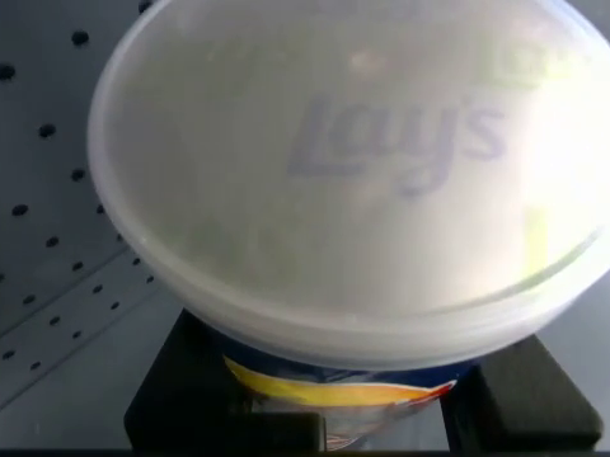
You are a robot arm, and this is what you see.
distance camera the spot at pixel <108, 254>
roughly 23 centimetres
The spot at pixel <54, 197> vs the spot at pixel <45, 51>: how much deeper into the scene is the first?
roughly 3 centimetres
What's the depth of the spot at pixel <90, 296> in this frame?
roughly 23 centimetres
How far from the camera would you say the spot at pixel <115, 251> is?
roughly 23 centimetres
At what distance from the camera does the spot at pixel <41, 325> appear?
roughly 22 centimetres
